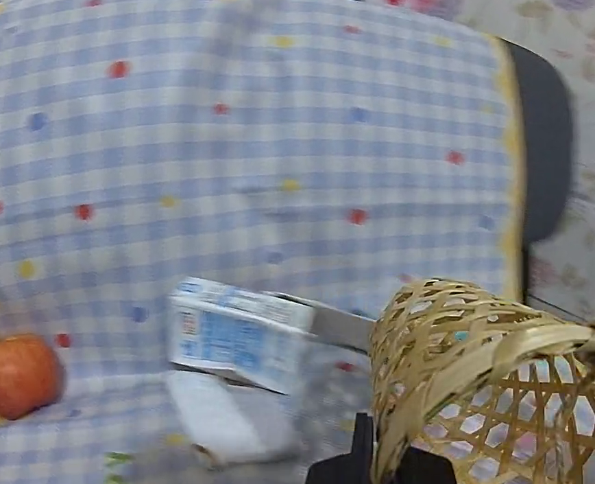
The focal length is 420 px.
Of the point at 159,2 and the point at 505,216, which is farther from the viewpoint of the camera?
the point at 505,216

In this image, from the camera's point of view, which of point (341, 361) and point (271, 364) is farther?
point (341, 361)

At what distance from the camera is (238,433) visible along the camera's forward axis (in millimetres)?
261

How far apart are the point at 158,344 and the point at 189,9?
0.957ft

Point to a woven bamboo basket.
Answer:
[524,403]

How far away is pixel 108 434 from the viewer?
26.7 cm

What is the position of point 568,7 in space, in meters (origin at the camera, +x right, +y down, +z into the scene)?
(0.396, -0.404, 0.500)

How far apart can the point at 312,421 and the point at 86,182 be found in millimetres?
252

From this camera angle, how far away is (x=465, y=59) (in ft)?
1.399

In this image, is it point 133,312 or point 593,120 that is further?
point 593,120

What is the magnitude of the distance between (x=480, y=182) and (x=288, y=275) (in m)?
0.234

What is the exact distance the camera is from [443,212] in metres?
0.428

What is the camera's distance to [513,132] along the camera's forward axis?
0.440 meters

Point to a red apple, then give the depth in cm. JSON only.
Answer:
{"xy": [15, 377], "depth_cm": 27.2}

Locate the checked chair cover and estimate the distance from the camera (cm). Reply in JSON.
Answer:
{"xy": [242, 147], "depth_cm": 35.9}

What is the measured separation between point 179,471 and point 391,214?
0.300 m

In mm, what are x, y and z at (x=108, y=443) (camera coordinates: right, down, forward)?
(-143, 134, 258)

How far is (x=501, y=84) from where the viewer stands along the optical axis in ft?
1.430

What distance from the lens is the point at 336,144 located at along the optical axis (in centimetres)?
38.4

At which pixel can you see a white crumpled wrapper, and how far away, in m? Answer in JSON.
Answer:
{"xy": [230, 421], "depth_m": 0.270}

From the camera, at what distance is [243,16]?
343 millimetres
